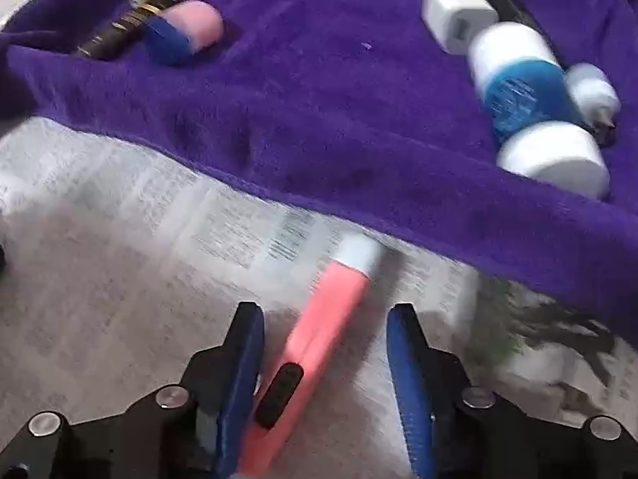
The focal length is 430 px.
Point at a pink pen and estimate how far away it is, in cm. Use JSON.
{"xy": [283, 395], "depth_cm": 10.7}
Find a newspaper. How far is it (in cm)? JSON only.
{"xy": [135, 255], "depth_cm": 14.1}
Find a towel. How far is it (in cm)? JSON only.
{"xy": [345, 78], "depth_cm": 18.5}
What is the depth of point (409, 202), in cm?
12.7
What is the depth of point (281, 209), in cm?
15.2
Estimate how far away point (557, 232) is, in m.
0.110
